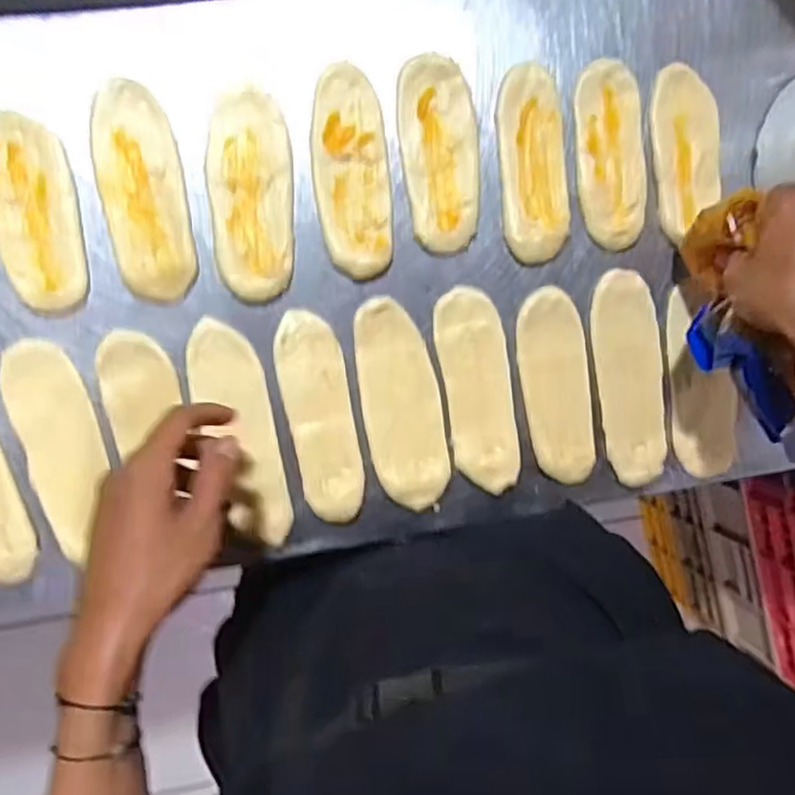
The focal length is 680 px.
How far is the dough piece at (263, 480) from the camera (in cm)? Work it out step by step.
Endpoints: (214, 319), (262, 543)
Real size ~ 18.2 cm
Size in the image = sqrt((262 - 214)**2 + (543 - 319)**2) = 229 px
Distance = focal length * real size / size in the image = 680 * 18.2 / 229 = 54.0 cm
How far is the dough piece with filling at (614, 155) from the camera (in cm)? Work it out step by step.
Endpoints: (604, 58), (615, 250)
Real size ~ 15.9 cm
Size in the image = sqrt((615 - 604)**2 + (250 - 58)**2) = 192 px
Distance = focal length * real size / size in the image = 680 * 15.9 / 192 = 56.3 cm
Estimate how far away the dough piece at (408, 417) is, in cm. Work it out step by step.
Endpoints: (382, 297), (417, 511)
Real size ~ 17.8 cm
Size in the image = sqrt((417 - 382)**2 + (511 - 297)**2) = 217 px
Distance = focal length * real size / size in the image = 680 * 17.8 / 217 = 55.8 cm
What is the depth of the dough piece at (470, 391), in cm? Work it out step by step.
Endpoints: (460, 286), (495, 494)
Real size ~ 17.6 cm
Size in the image = sqrt((495 - 460)**2 + (494 - 286)**2) = 211 px
Distance = focal length * real size / size in the image = 680 * 17.6 / 211 = 56.7 cm
